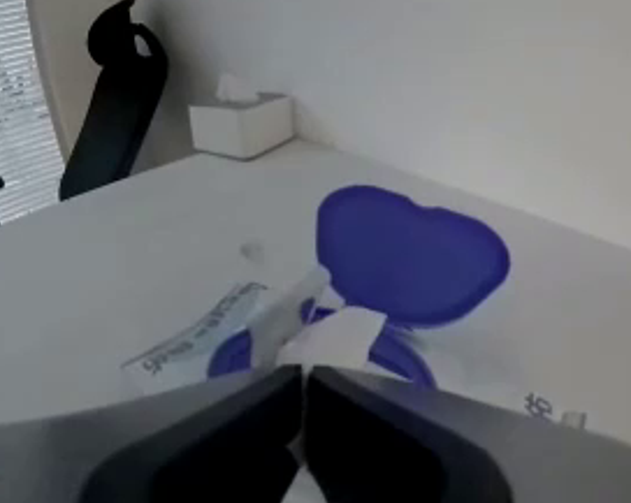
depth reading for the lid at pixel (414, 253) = 19 cm
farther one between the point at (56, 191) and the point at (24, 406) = the point at (56, 191)
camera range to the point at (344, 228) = 20 cm
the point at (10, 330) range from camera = 22 cm
